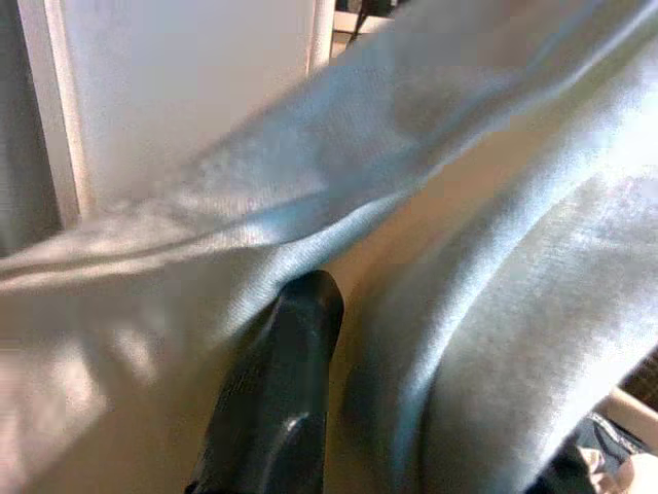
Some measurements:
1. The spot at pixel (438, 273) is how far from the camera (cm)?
7 centimetres.
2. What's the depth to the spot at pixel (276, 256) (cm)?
8 centimetres.
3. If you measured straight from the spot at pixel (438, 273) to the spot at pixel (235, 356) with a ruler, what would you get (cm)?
4 centimetres.
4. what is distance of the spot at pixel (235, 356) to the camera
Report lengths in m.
0.08 metres.
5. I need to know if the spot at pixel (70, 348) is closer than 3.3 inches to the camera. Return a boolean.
False
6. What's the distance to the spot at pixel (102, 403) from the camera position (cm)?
10 centimetres.
